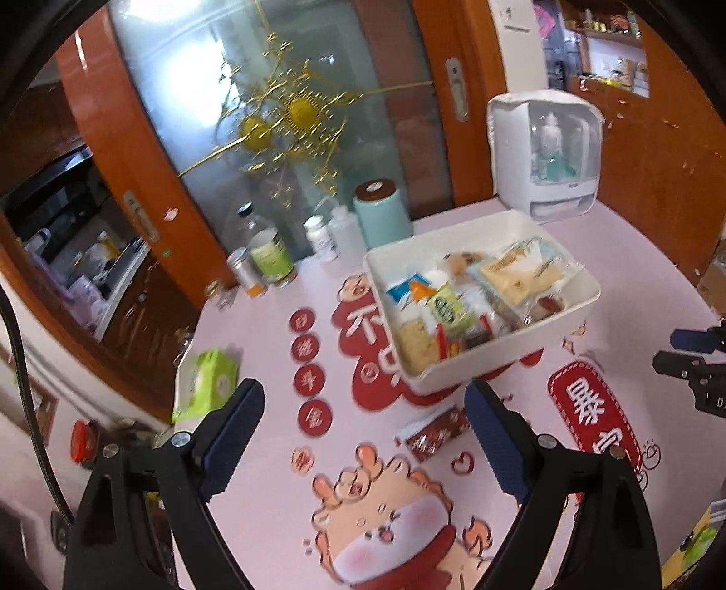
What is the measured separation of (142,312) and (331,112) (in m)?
1.368

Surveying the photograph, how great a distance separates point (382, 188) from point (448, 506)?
0.545 meters

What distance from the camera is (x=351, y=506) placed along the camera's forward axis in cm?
28.3

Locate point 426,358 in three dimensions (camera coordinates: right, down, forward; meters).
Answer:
(0.089, 0.069, 0.365)

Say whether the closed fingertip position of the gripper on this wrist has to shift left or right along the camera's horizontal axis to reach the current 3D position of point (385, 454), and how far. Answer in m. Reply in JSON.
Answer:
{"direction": "right", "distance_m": 0.032}

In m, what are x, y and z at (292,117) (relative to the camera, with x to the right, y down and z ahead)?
(-0.137, -0.385, 0.458)

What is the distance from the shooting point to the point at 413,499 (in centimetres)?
27.2

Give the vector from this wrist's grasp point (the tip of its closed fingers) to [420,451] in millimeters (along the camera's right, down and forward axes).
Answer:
(74, 143, 176)

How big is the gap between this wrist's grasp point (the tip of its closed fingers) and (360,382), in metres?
0.284

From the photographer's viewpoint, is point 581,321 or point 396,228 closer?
point 581,321

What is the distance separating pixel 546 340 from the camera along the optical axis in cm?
33.0

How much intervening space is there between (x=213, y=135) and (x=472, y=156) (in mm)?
597

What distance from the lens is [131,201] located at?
470mm

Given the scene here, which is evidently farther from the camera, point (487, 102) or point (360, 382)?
point (487, 102)

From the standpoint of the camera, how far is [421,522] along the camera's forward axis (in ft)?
0.819

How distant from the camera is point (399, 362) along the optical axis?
32.2 centimetres

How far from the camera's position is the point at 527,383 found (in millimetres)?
326

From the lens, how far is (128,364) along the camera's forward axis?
3.070 ft

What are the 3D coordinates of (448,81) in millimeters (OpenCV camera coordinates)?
(193, -495, 441)

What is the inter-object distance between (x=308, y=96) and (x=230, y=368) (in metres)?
0.547

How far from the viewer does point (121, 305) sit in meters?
1.006

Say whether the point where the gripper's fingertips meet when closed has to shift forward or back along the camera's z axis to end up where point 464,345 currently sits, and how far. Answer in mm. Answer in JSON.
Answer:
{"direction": "forward", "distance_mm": 215}

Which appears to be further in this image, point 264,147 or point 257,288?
point 257,288

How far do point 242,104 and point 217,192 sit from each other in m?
0.208

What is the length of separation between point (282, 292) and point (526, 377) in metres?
0.504
